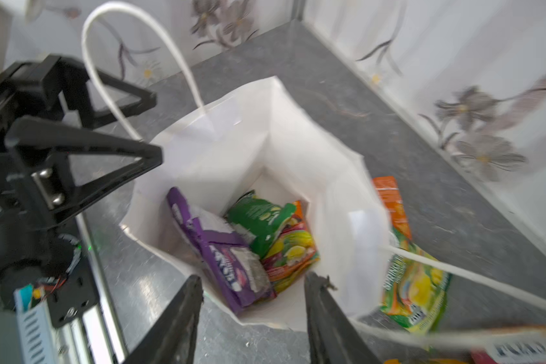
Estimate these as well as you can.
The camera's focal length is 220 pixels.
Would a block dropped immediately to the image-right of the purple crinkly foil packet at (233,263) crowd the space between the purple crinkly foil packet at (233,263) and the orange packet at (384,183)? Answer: Yes.
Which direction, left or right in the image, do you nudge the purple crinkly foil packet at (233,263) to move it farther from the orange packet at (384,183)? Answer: Left.
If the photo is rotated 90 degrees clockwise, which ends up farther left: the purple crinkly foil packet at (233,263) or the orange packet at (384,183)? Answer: The purple crinkly foil packet.
